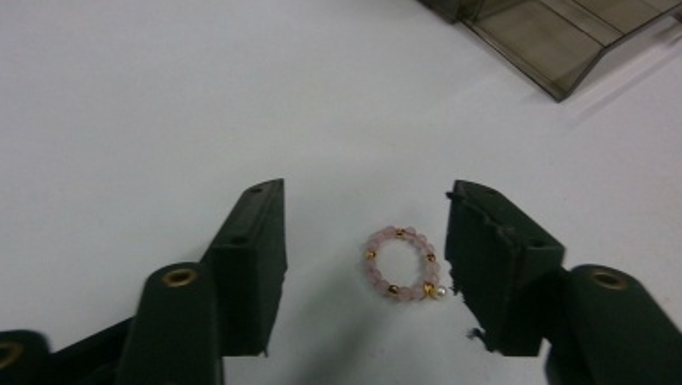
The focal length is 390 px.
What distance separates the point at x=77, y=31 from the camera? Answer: about 18.9 centimeters
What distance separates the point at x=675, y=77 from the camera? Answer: about 20.8 centimeters
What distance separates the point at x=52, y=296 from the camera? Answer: about 11.9 centimeters
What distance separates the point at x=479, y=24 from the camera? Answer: about 20.9 centimeters
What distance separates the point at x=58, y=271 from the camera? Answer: about 12.3 centimeters
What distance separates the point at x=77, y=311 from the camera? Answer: about 11.7 centimeters
